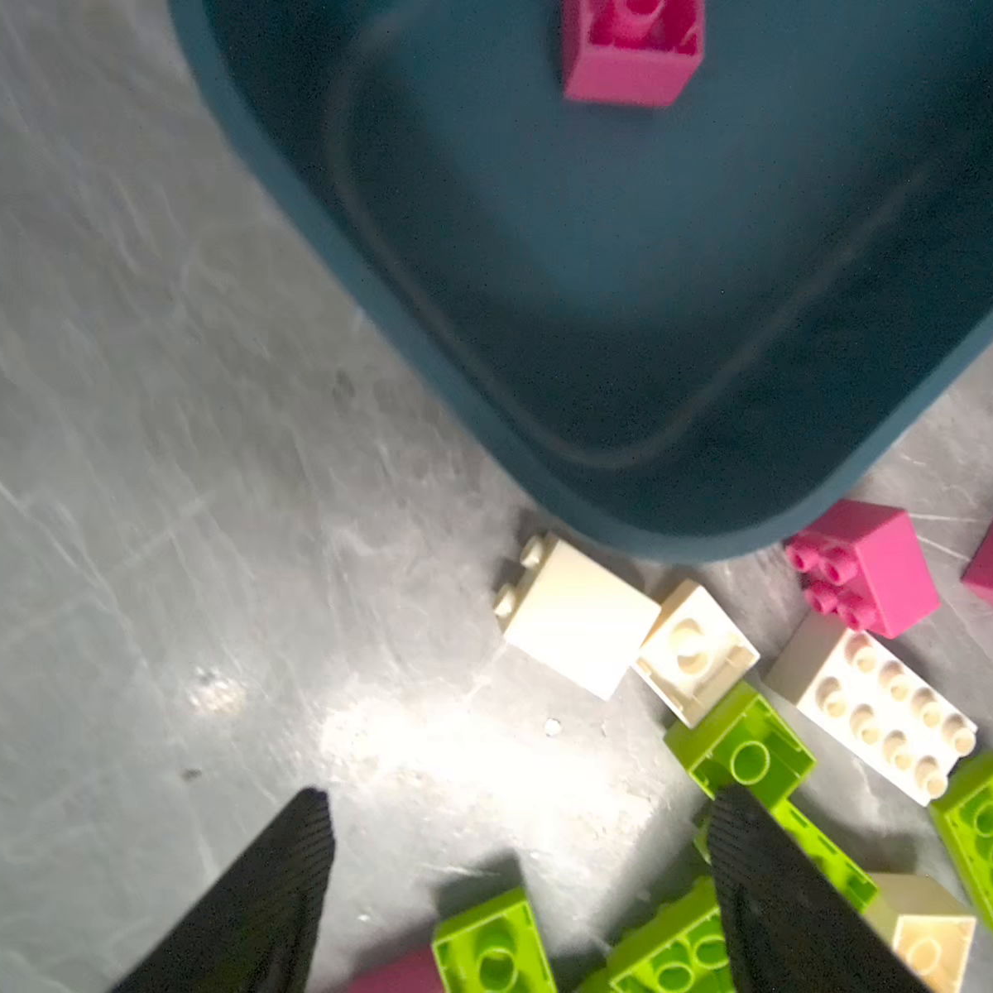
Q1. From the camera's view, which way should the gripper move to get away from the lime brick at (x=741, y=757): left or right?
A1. left

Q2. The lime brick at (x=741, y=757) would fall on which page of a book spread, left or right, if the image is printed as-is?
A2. right

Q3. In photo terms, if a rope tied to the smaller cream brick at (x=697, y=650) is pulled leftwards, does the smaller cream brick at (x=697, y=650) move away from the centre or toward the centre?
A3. toward the centre

